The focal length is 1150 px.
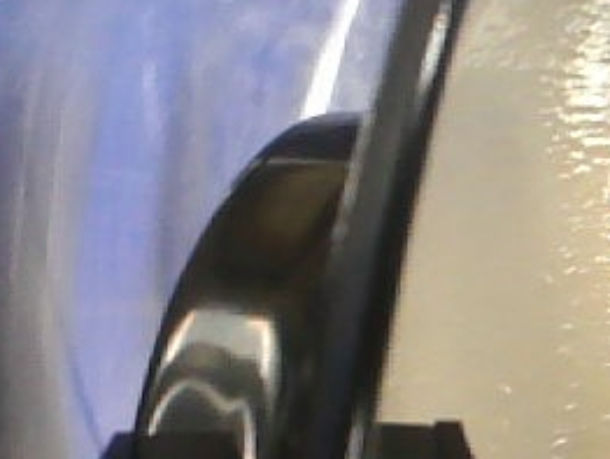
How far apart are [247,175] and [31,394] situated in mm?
147

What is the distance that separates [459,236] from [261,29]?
8.56 inches

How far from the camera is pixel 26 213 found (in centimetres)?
27.8

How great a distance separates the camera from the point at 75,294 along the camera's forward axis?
0.294 metres

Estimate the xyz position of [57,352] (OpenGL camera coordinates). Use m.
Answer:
(-0.062, -0.031, -0.288)

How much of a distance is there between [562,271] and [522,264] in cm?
1.7

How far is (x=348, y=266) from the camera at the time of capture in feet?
0.313

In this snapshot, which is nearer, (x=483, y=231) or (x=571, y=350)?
(x=483, y=231)

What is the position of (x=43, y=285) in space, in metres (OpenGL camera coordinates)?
(-0.065, -0.014, -0.284)

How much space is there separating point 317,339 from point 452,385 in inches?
3.20

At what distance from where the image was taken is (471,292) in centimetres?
17.7

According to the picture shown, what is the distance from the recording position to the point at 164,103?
0.331 metres

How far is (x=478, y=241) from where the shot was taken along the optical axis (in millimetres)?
176

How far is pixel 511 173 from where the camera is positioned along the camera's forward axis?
184 millimetres

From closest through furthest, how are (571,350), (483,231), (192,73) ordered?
1. (483,231)
2. (571,350)
3. (192,73)

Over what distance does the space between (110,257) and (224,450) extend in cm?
20.8

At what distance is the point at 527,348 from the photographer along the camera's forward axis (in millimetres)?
197

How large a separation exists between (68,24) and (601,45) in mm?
150

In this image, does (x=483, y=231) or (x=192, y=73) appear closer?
(x=483, y=231)

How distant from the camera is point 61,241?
0.951 feet

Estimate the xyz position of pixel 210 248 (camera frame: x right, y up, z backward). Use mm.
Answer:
(-11, -2, -137)

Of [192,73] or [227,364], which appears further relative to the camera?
[192,73]

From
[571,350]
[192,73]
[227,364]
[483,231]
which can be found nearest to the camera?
[227,364]
